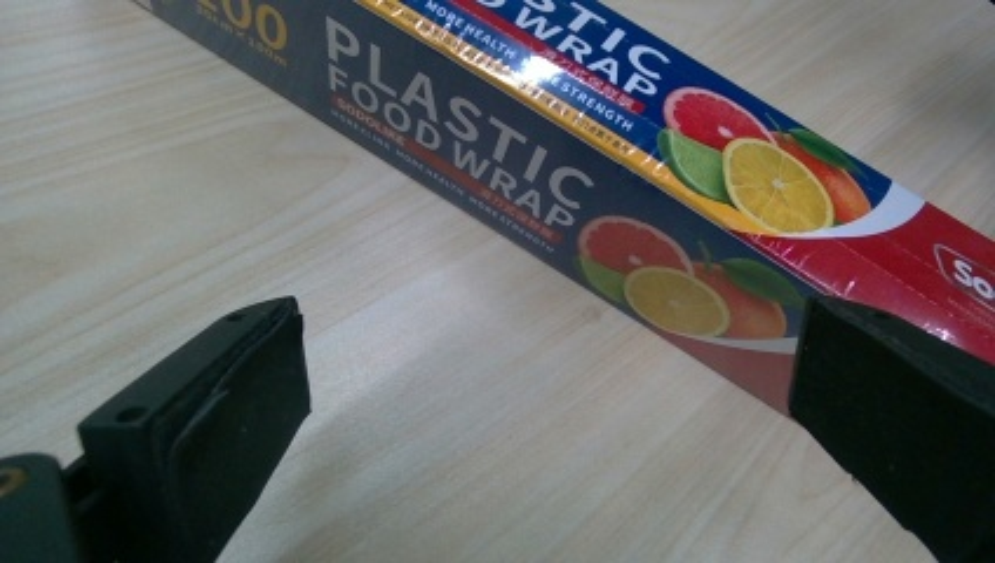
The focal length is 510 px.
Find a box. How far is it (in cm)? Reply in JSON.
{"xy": [665, 188], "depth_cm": 12.3}
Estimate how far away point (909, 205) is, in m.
0.137
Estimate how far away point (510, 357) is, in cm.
15.0
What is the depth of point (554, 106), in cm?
12.4
